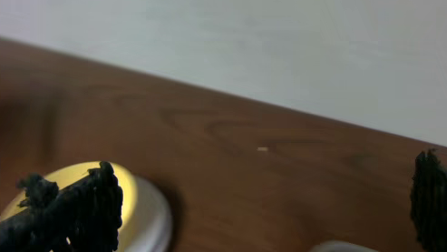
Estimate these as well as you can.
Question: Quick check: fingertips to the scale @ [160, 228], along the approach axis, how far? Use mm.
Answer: ~157 millimeters

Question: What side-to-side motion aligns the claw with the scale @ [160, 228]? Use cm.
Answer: Left by 11.1 centimeters

